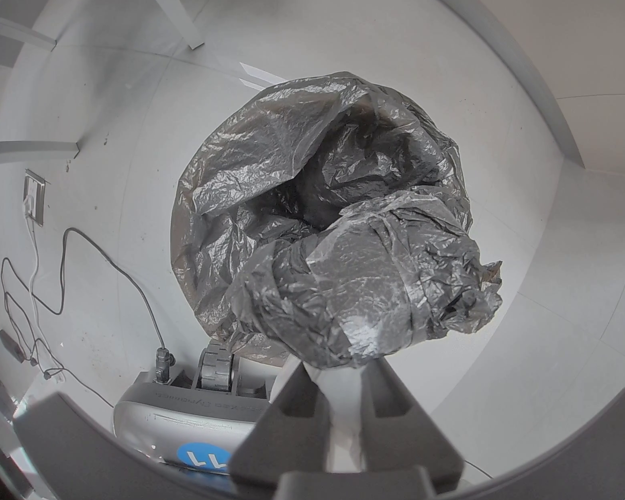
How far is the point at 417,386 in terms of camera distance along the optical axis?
0.665 meters

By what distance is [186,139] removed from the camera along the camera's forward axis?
30.8 centimetres

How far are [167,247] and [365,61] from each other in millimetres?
527

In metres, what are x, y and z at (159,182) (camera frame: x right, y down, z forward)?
(-0.285, -0.115, 0.326)

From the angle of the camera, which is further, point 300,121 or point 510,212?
point 510,212

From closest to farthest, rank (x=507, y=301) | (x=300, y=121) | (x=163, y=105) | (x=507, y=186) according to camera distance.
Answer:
(x=300, y=121), (x=163, y=105), (x=507, y=186), (x=507, y=301)

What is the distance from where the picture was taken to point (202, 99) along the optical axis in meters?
0.287

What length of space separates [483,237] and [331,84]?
2.013 ft

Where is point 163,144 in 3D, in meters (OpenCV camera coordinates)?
(-0.273, -0.178, 0.304)

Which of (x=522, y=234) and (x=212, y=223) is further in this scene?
(x=522, y=234)

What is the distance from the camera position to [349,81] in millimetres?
108

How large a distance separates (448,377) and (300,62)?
44.51 inches

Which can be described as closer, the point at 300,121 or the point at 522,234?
the point at 300,121

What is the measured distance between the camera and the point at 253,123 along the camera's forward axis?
4.37 inches

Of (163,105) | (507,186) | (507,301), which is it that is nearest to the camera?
(163,105)

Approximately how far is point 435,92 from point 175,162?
55.0cm

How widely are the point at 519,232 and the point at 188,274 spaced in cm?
88.4

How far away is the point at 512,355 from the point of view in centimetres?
56.1

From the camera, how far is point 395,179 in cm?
15.9

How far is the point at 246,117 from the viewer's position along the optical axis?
0.109 meters

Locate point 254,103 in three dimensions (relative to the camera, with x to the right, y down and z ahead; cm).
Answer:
(-3.8, -8.8, 10.8)

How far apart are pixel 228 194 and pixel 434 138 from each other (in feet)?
0.518

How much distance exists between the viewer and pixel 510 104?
350 mm
